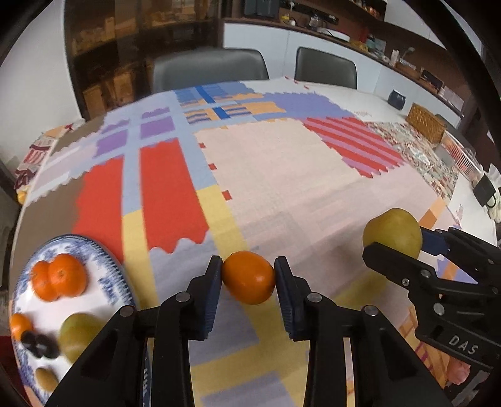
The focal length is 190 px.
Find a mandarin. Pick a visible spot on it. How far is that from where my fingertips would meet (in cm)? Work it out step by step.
Where the fingertips would meet: at (248, 263), depth: about 13.1 cm
Mandarin: at (247, 274), depth: about 10.5 cm
Forward = object depth - fingertip depth = 10.5 - 13.1 = -2.6 cm
Right of the fingertips: about 0.0 cm
Down from the fingertips: about 0.0 cm
Straight-line distance = sqrt(forward^2 + right^2 + down^2) = sqrt((-2.6)^2 + 0.0^2 + 0.0^2) = 2.6 cm
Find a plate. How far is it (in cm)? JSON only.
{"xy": [108, 291], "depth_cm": 11.8}
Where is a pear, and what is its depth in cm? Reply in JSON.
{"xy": [395, 229], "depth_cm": 10.1}
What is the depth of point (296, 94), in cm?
43.3
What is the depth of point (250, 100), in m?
0.368
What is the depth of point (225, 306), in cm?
13.4
